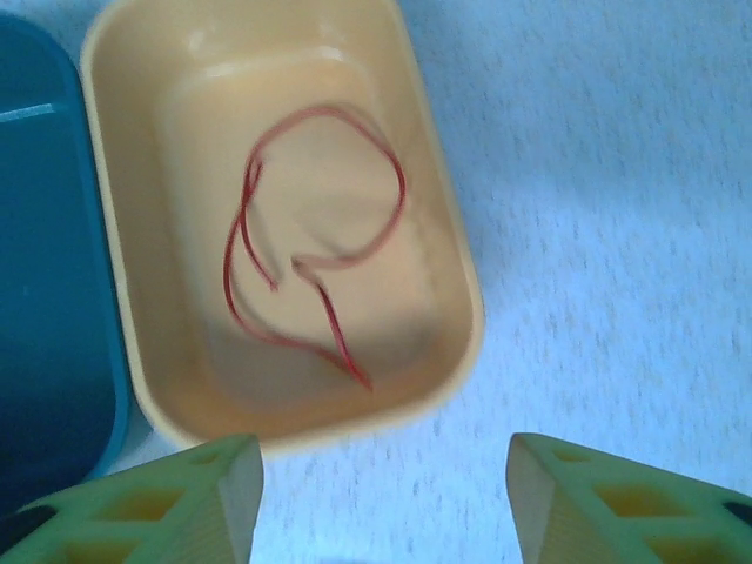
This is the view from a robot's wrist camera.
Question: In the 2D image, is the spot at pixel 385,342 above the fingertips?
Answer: Yes.

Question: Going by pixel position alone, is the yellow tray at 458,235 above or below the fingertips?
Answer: In the picture, the yellow tray at 458,235 is above the fingertips.

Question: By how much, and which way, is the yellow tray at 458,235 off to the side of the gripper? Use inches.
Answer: Probably 1.4 in to the right.

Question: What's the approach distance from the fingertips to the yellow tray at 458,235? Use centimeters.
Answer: Close to 13.8 cm.

